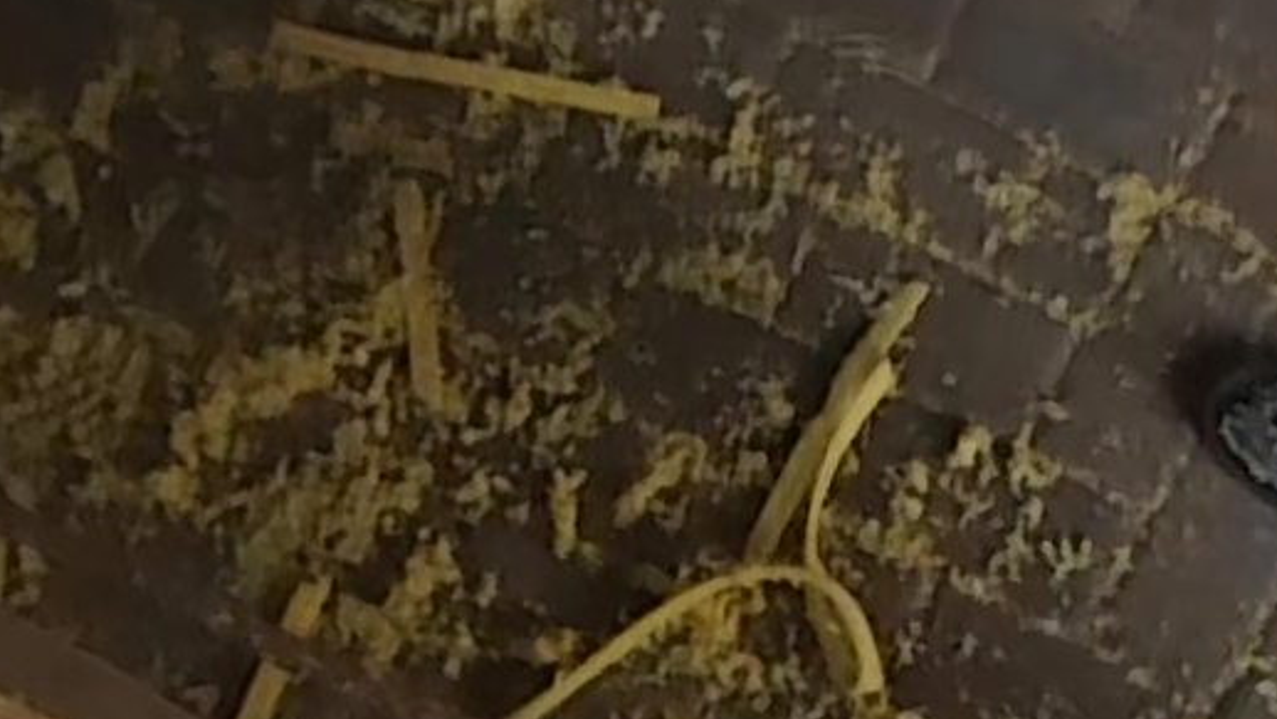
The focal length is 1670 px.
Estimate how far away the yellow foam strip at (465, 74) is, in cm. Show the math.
Edges: (270, 36), (662, 111)
True size: about 30.4 cm
Size in pixels = sqrt((662 - 270)^2 + (111 - 36)^2) = 399 px
Depth = focal length * true size / size in pixels = 1670 * 30.4 / 399 = 127.2 cm
